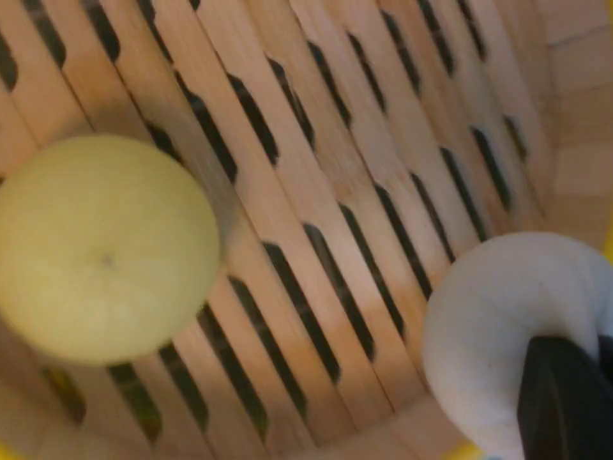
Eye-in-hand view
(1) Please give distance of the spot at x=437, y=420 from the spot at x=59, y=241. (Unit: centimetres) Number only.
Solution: 12.9
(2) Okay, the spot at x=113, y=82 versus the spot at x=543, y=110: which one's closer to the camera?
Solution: spot at x=113, y=82
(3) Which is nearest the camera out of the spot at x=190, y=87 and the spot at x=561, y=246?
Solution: spot at x=561, y=246
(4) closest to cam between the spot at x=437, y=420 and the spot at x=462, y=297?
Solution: spot at x=462, y=297
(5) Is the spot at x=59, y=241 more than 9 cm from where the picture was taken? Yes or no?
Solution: yes
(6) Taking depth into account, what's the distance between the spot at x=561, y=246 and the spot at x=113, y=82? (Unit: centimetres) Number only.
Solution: 13.7
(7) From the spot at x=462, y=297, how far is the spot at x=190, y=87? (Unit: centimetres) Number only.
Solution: 11.4
